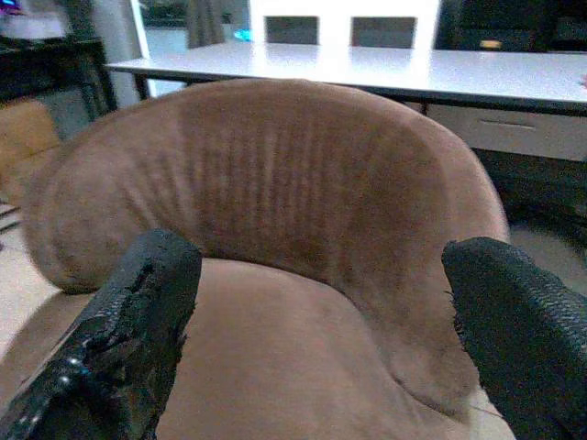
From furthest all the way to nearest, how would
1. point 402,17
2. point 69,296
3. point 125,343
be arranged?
point 402,17 → point 69,296 → point 125,343

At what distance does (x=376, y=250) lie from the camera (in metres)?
0.571

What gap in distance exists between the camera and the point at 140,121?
727mm

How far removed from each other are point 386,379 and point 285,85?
0.545m

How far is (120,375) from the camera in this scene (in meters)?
0.064

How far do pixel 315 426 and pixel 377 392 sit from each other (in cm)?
10.3

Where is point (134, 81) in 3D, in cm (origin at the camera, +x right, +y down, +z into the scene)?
(-43.4, -36.8, 101.6)

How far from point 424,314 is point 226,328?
0.312 metres

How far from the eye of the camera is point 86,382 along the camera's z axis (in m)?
0.060

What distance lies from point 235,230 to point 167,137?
227 millimetres

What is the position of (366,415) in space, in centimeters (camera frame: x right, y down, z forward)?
(9.6, 26.2, 48.4)

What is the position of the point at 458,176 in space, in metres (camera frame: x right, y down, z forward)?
(0.225, -0.053, 0.505)

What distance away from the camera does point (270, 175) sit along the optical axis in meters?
0.704

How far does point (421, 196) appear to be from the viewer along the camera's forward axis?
20.36 inches

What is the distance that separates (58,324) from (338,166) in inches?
21.71

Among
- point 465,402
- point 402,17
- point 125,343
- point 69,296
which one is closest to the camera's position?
point 125,343

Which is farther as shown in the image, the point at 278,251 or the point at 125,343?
the point at 278,251

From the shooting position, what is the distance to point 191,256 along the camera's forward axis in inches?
3.73

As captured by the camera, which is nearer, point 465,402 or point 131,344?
point 131,344

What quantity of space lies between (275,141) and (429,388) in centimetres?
47.2

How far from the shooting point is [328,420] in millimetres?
475

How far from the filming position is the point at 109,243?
69.9 cm

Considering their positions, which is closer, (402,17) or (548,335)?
(548,335)
